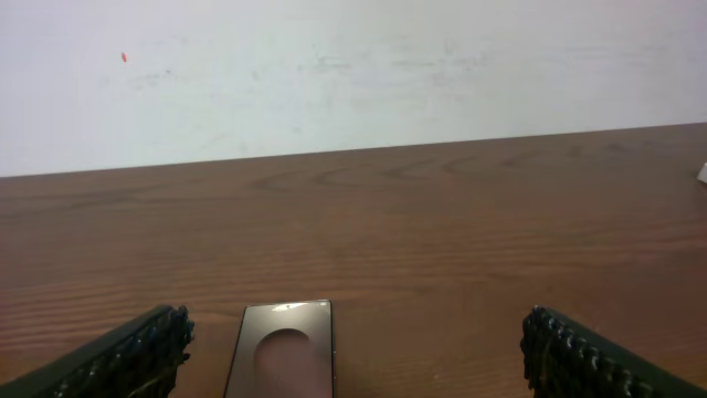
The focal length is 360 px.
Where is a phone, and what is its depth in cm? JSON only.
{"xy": [283, 368], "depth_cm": 26.9}
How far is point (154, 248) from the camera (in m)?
0.39
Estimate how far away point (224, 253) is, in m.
0.38
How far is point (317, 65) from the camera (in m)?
0.55
